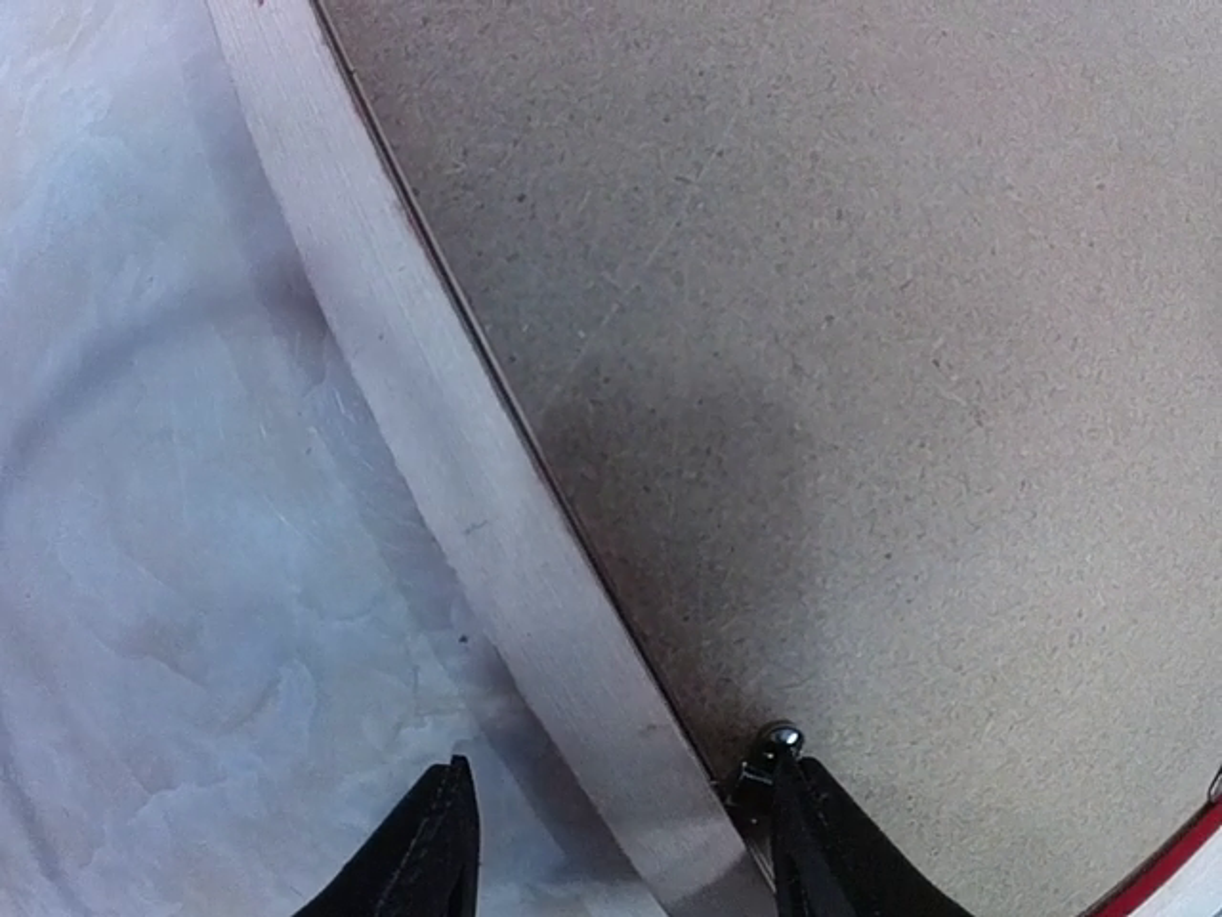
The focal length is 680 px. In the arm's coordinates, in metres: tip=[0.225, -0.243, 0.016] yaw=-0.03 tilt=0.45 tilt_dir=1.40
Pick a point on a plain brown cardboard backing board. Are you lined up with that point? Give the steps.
Plain brown cardboard backing board: pixel (842, 285)
Where the gripper would land: (620, 793)
Error right in the picture: about 0.034 m
Error up in the picture: about 0.076 m
Picture right, in the arm's axes = (cos(yaw), sin(yaw)) = (cos(-0.03), sin(-0.03)) = (1.000, -0.030)
Picture up, in the arm's axes = (-sin(yaw), cos(yaw)) = (0.030, 1.000)
Move = error right * picture right + error up * picture up = 0.034 * (1.000, -0.030) + 0.076 * (0.030, 1.000) = (0.036, 0.075) m
Target = tip + move = (0.225, -0.243) + (0.036, 0.075) = (0.261, -0.168) m
Length of the move = sqrt(0.036^2 + 0.075^2) = 0.083 m
Lined up (within 0.02 m)? 0.083 >= 0.02, so no
